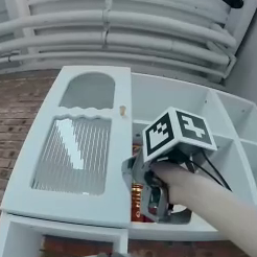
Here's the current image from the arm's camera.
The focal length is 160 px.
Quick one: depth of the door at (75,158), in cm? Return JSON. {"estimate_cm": 37.8}
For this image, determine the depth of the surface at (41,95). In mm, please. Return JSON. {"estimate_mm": 1061}
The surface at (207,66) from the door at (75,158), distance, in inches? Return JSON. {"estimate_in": 55.5}
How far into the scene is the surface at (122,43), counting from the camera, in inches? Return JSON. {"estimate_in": 46.8}
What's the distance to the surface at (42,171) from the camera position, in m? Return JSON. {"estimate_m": 0.338}
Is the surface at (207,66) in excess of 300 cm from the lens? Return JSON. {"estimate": false}
